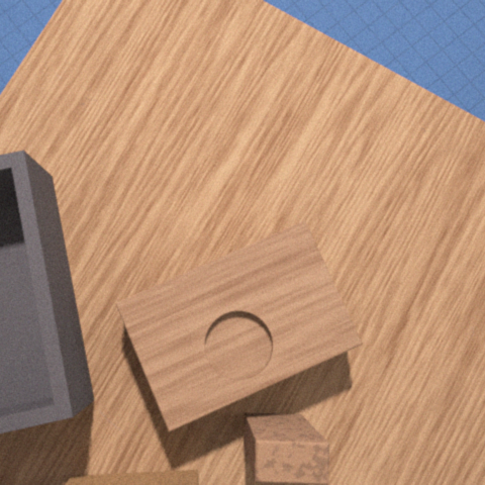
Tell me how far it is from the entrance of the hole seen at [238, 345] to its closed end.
0.5 cm

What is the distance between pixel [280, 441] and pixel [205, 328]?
6.2 cm

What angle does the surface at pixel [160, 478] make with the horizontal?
90 degrees

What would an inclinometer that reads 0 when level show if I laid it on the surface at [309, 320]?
0 degrees

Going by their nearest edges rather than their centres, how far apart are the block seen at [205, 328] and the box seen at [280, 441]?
1.1 cm

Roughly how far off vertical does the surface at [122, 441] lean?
90 degrees

